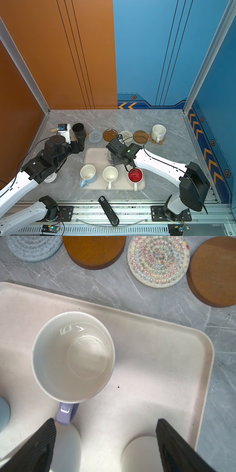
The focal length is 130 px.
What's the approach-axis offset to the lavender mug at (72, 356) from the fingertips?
13.2 centimetres
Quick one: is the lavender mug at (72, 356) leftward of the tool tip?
yes
